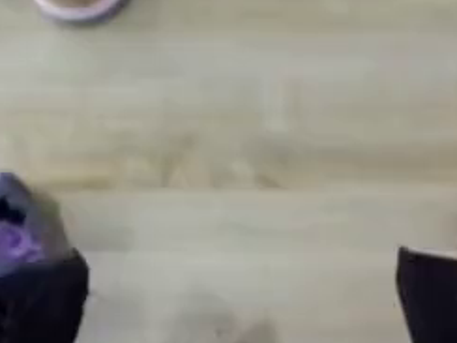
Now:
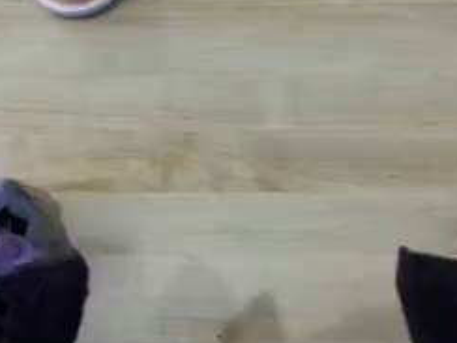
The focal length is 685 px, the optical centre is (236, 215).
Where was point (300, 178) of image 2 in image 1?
[300, 176]
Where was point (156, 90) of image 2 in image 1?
[157, 92]
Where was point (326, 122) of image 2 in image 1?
[326, 122]
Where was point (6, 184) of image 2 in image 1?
[4, 175]
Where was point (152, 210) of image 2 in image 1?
[152, 208]
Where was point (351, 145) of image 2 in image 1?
[351, 143]
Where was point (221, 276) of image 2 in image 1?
[221, 273]
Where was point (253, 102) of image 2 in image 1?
[253, 102]
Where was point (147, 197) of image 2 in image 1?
[146, 196]
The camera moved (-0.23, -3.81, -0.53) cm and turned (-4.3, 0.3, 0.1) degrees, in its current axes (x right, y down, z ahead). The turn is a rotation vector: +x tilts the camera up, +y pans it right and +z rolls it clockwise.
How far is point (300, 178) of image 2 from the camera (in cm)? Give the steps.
In image 1: (300, 176)
Lens distortion: small
With the camera's turn undone = (300, 176) rotated by (4.3, -0.3, -0.1) degrees = (297, 124)
Parallax in y = 124 - 178 = -54 px
Pixels from centre = 124 - 215 = -91 px
Depth = (focal length * move down - pixels from centre * move ahead) / parallax = (685 * (-3.81) - (-91) * (-0.53)) / (-54) = (-2609.85 - 48.23) / (-54) = -2658.08 / (-54) = 49.2 cm
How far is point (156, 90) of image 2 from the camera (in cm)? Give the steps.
In image 1: (157, 92)
Lens distortion: small
With the camera's turn undone = (157, 92) rotated by (4.3, -0.3, -0.1) degrees = (152, 38)
Parallax in y = 38 - 90 = -52 px
Pixels from centre = 38 - 215 = -177 px
Depth = (focal length * move down - pixels from centre * move ahead) / parallax = (685 * (-3.81) - (-177) * (-0.53)) / (-52) = (-2609.85 - 93.81) / (-52) = -2703.66 / (-52) = 52.0 cm
